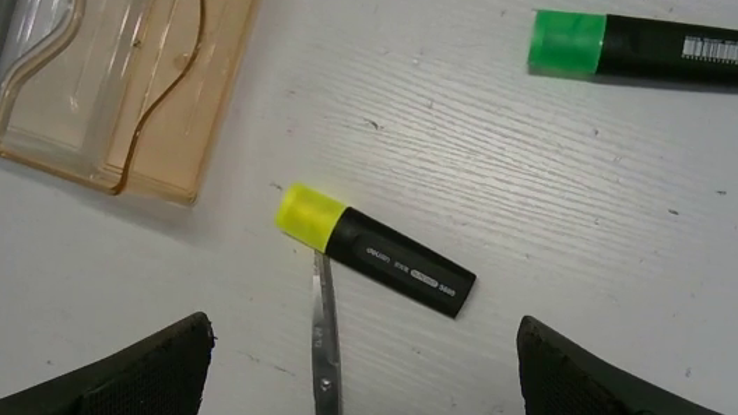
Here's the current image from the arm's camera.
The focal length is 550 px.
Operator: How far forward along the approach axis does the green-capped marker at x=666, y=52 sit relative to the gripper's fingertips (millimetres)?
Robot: around 148 mm
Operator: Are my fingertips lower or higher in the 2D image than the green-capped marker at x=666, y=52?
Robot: lower
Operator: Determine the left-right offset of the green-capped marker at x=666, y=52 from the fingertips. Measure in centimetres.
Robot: right: 13.1 cm
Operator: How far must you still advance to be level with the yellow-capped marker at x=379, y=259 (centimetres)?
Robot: around 9.1 cm
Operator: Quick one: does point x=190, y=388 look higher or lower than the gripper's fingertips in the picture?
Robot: lower
